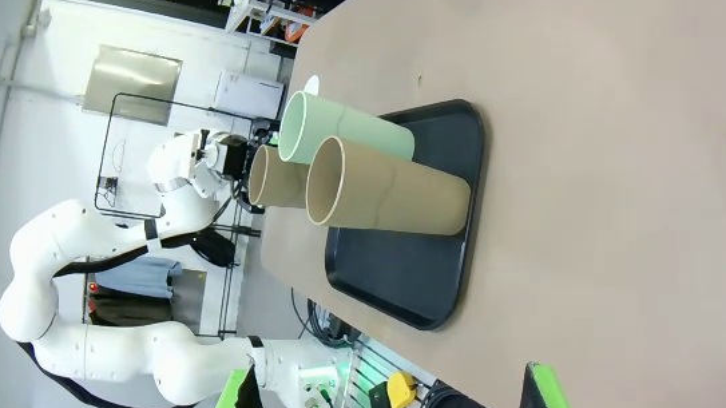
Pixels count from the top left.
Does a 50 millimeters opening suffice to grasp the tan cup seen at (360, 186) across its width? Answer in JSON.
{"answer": false}
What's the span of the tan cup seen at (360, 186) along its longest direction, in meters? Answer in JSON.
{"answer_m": 0.169}
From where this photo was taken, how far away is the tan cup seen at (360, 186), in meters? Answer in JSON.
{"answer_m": 0.425}
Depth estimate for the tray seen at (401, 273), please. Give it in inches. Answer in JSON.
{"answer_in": 23.9}
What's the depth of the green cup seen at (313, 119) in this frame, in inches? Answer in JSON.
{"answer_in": 20.8}
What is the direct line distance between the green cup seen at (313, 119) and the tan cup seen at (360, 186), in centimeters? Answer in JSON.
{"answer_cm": 14.7}
